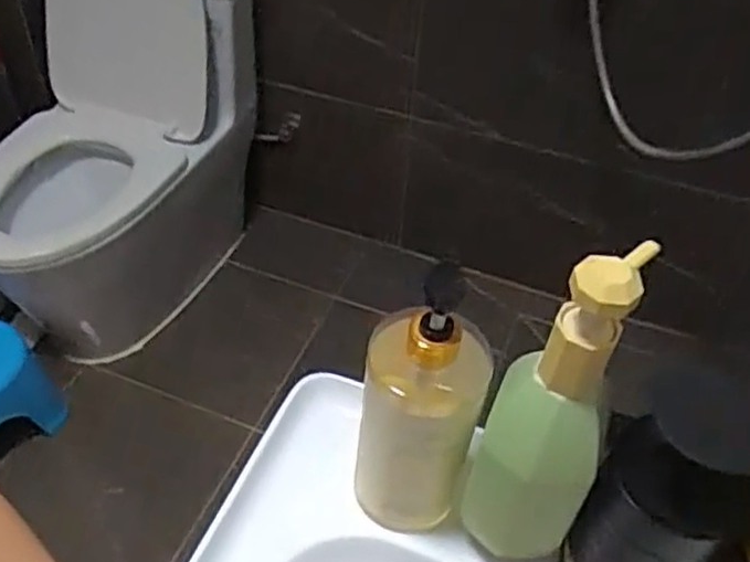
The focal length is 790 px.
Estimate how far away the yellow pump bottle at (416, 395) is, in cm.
51.5
